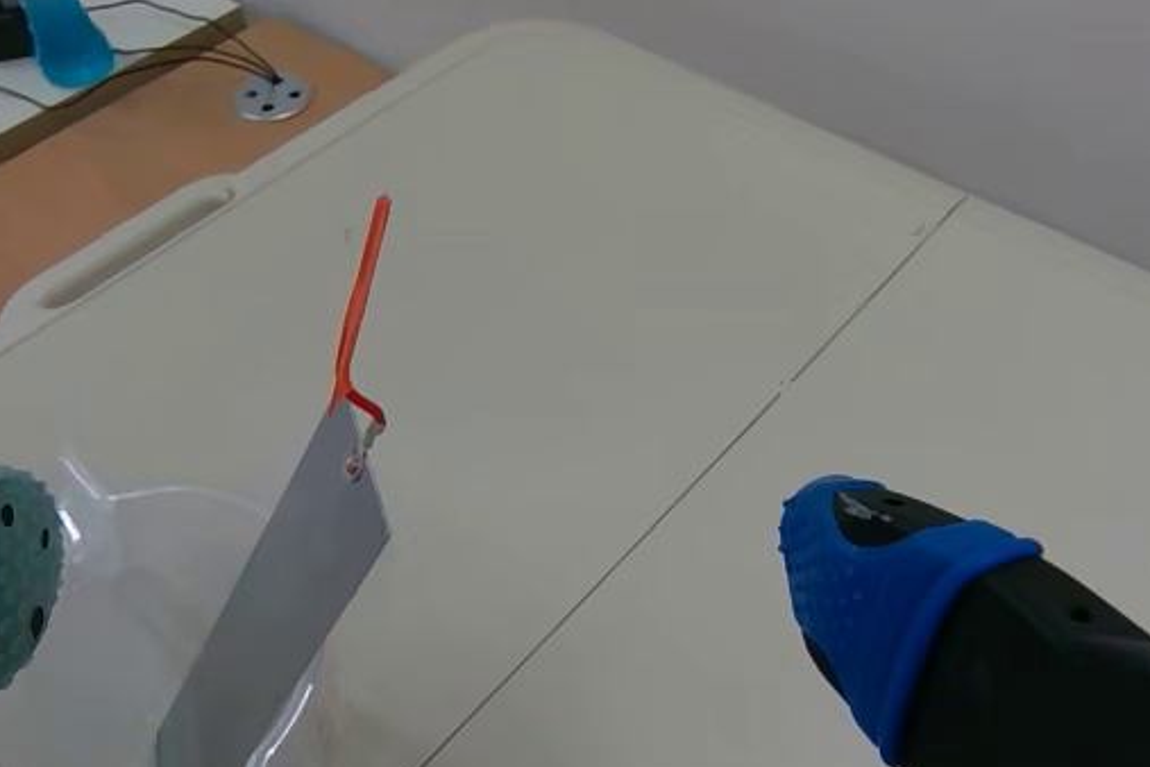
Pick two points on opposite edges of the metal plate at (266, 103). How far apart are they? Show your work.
Real size ≈ 7.2 cm
Edge pixels: (234, 103), (310, 93)
Apparent size = sqrt((310 - 234)^2 + (103 - 93)^2) = 77 px
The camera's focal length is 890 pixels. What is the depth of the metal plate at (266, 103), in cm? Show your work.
Depth = focal length * real size / apparent size = 890 * 7.2 / 77 = 83.2 cm
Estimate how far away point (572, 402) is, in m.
0.341
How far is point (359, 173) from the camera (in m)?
0.421
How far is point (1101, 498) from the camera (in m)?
0.308
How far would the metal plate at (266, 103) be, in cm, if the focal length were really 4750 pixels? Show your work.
Depth = focal length * real size / apparent size = 4750 * 7.2 / 77 = 444.2 cm
